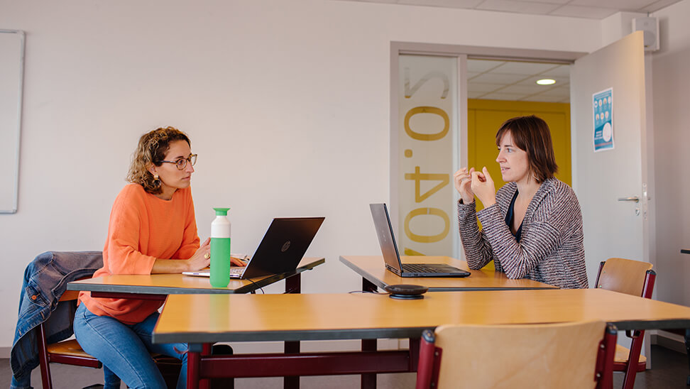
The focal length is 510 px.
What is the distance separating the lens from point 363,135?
3814 millimetres

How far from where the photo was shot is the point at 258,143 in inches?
145

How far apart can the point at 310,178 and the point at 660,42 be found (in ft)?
9.78

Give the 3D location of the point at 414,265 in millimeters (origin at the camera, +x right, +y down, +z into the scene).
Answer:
(289, 298, 2137)

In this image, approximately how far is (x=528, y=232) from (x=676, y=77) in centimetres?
290

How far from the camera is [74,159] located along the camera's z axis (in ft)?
11.4

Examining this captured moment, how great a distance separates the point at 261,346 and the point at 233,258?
1.65m

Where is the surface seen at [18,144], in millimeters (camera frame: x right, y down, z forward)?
(-2178, -333, 3406)

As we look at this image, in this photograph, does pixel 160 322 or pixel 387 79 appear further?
pixel 387 79

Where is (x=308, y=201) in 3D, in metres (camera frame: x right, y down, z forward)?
(-0.27, 0.05, 3.74)

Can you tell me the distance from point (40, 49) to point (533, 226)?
3347mm

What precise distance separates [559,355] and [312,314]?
1.76 feet

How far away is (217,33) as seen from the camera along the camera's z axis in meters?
3.66

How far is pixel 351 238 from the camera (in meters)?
3.78

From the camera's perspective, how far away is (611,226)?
370 centimetres

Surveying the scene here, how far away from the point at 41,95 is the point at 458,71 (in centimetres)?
301

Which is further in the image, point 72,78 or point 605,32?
point 605,32

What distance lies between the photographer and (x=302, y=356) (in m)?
1.20

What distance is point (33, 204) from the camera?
3.42m

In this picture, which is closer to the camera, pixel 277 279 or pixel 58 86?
pixel 277 279

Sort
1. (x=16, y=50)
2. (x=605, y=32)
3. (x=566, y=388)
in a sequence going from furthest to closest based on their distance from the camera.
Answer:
(x=605, y=32) → (x=16, y=50) → (x=566, y=388)

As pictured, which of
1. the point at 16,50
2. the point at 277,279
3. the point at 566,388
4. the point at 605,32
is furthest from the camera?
the point at 605,32

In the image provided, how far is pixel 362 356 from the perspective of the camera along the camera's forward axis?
1.26 meters
